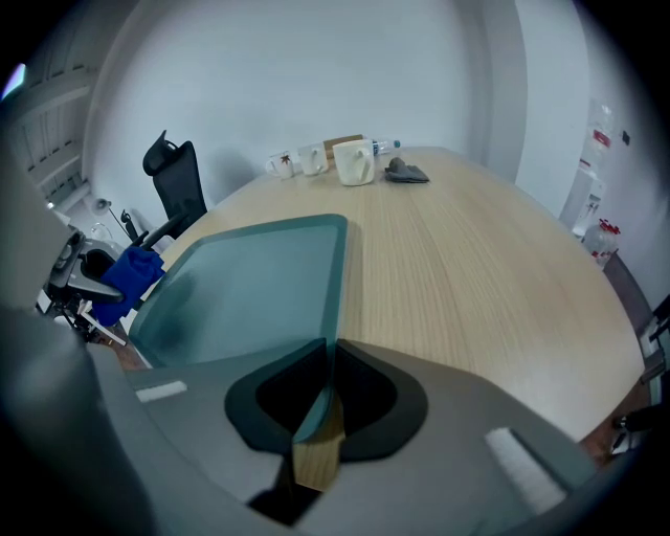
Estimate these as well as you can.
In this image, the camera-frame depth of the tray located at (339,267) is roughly 16 cm.
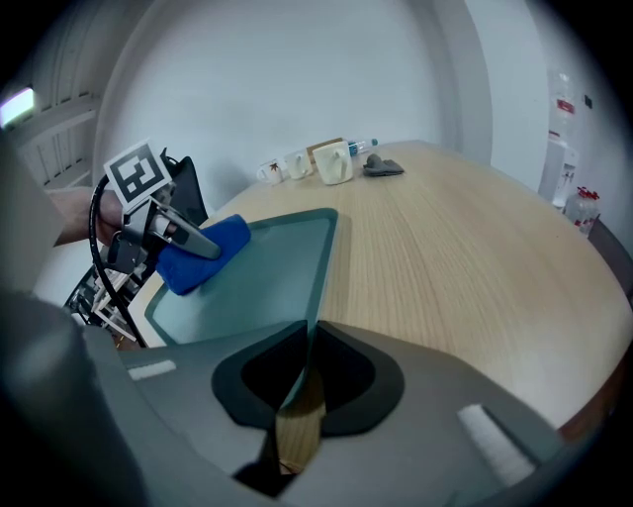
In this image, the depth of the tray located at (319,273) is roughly 15 cm.
